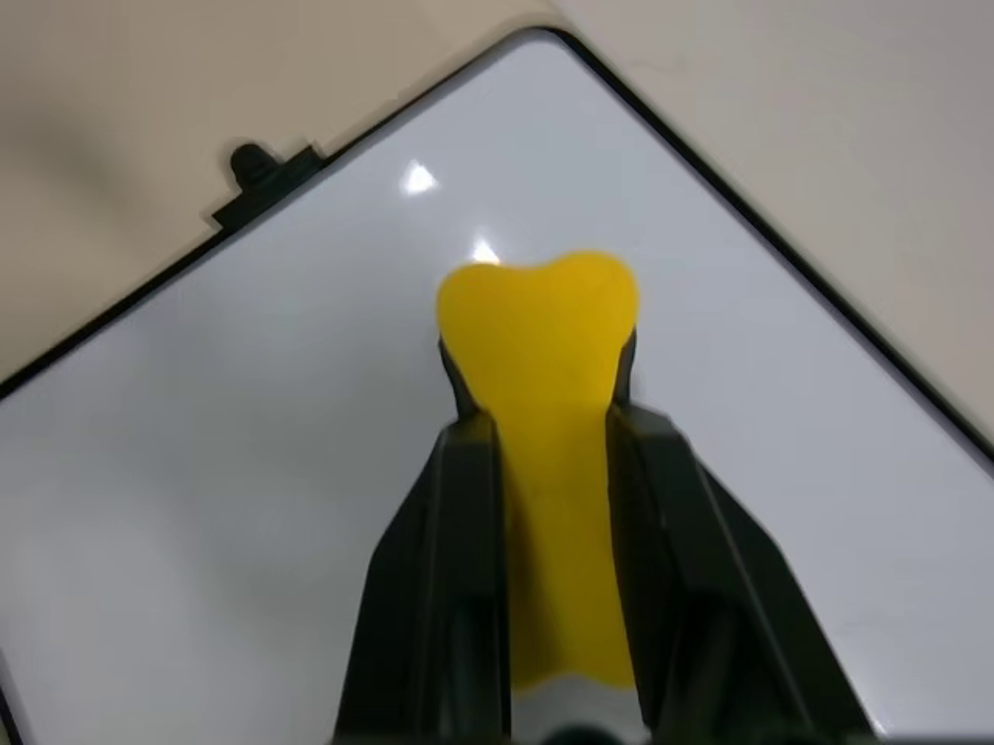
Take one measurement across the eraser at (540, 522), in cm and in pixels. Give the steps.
Real span ~ 6.8 cm
Opposite edges: (537, 266), (543, 682)
Span in the image = sqrt((543 - 537)**2 + (682 - 266)**2) = 416 px
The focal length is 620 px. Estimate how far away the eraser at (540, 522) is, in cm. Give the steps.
Distance from the camera = focal length * real span / span in the image = 620 * 6.8 / 416 = 10.1 cm
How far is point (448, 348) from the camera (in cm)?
10.5
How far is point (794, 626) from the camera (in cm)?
6.2
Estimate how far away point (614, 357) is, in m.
0.10
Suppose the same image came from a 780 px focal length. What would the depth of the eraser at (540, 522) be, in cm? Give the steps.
Distance from the camera = focal length * real span / span in the image = 780 * 6.8 / 416 = 12.8 cm
